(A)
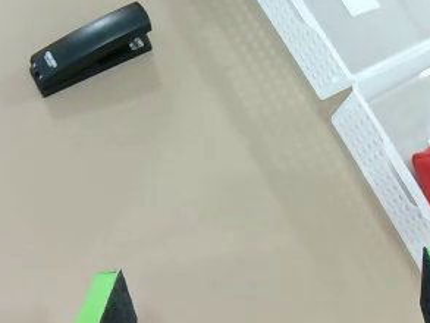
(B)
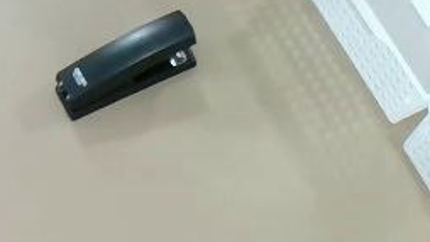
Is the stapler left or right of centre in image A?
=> left
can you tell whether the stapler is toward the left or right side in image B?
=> left
